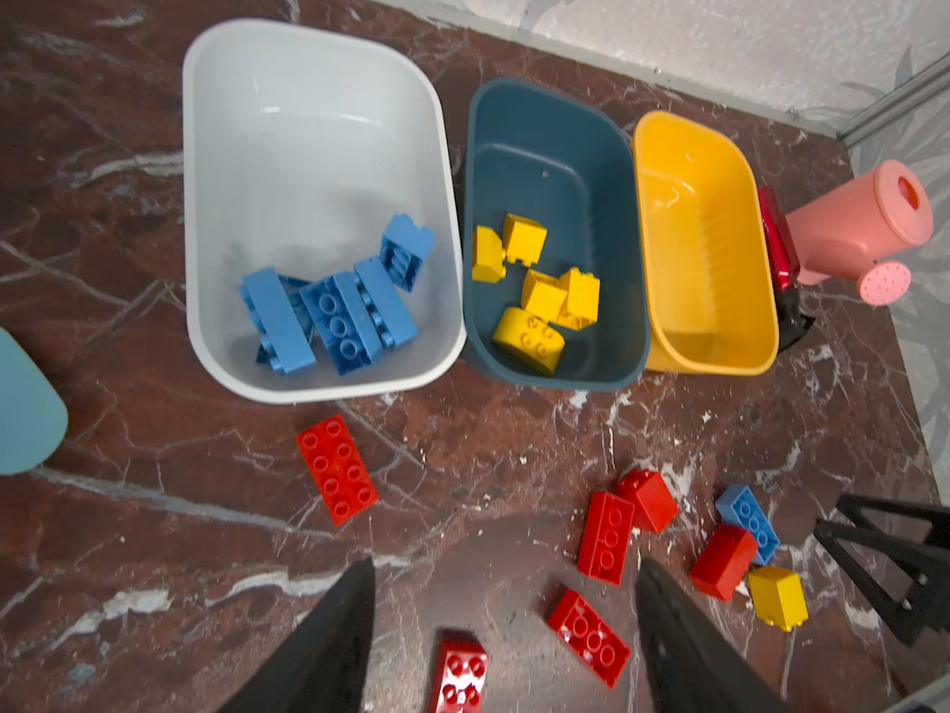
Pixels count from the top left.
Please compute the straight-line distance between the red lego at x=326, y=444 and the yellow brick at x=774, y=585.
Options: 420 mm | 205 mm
420 mm
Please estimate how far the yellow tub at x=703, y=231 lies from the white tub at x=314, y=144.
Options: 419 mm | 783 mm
419 mm
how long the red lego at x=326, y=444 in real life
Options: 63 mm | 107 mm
63 mm
